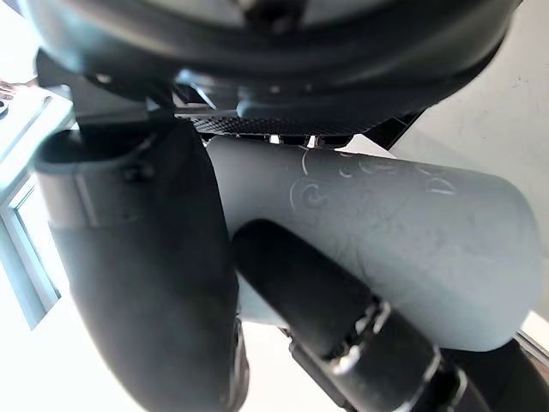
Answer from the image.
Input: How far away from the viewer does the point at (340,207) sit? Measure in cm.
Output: 7.4 centimeters.
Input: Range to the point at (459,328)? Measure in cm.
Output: 6.8 centimeters.
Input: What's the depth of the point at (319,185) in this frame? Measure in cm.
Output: 7.6 centimeters.
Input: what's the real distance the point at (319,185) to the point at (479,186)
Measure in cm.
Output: 4.6 centimeters.
